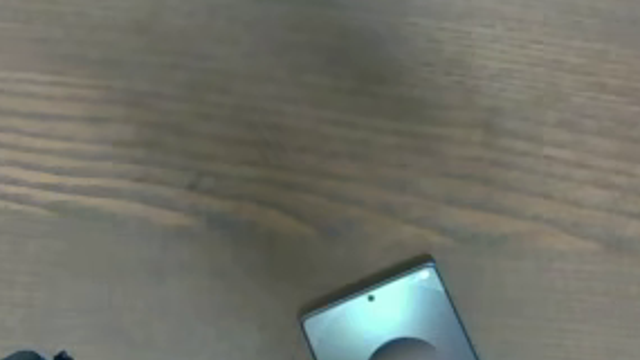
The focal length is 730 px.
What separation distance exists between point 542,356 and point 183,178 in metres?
0.214

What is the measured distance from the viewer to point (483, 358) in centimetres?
38.0

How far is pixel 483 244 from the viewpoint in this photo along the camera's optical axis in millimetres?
400

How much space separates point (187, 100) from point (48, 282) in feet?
0.393

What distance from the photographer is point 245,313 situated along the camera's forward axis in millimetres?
385

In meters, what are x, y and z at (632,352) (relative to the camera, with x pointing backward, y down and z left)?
(-0.382, 0.093, -0.169)

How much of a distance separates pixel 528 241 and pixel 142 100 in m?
0.231

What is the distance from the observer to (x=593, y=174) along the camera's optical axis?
41.5cm

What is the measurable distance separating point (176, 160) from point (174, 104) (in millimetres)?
34

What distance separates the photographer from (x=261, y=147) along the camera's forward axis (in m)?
0.416

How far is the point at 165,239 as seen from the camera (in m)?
0.397

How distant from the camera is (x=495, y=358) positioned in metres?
0.380

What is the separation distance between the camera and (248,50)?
43.6cm

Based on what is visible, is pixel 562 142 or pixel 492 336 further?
pixel 562 142

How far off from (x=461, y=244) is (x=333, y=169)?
8.2 centimetres

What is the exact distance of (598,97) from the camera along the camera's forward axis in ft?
1.418

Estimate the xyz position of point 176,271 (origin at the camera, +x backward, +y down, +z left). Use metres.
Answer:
(-0.391, 0.046, 0.072)

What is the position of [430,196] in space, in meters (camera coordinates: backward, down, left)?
(-0.408, 0.009, -0.063)

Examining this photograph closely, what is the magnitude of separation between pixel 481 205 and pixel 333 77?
4.50 inches

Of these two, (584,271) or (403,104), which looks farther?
(403,104)

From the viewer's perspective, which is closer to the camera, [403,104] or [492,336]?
[492,336]
